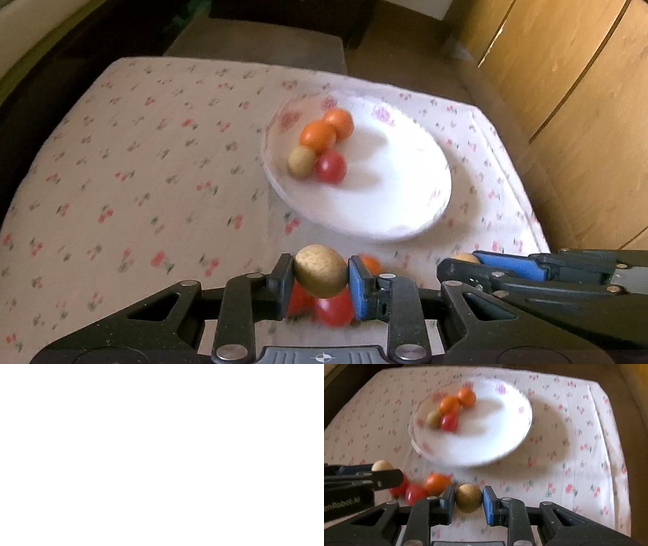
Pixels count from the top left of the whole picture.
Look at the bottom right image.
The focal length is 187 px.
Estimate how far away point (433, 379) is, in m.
0.40
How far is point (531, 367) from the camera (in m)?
0.83
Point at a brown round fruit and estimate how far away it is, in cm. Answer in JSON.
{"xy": [468, 498], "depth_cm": 13.3}
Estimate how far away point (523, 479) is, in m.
0.24
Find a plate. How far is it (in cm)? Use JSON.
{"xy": [491, 443], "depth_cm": 27.0}
